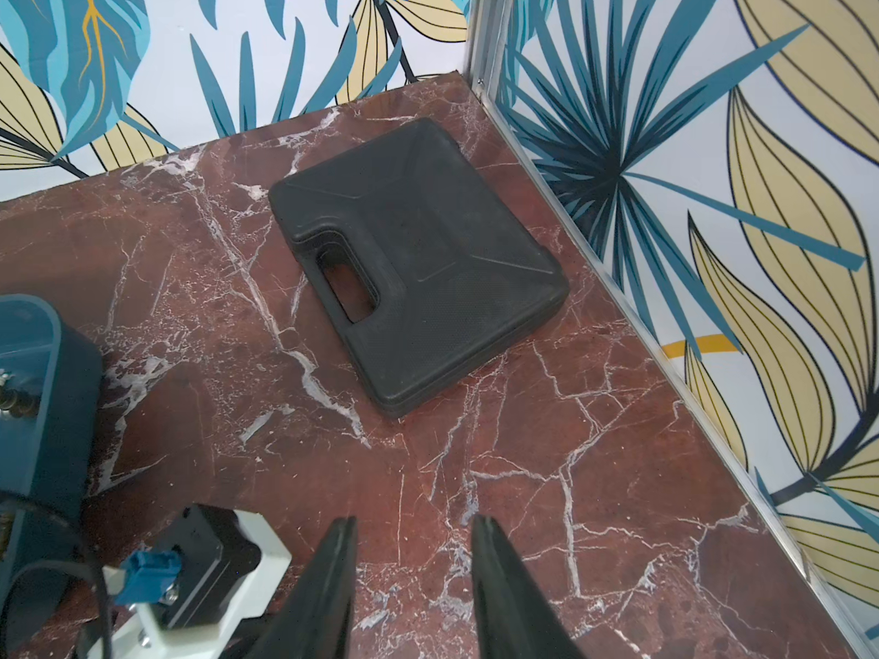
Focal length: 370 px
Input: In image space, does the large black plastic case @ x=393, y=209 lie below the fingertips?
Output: no
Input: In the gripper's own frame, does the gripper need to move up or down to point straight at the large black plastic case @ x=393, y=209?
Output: up
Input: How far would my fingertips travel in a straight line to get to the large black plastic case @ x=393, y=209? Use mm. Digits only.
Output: 281
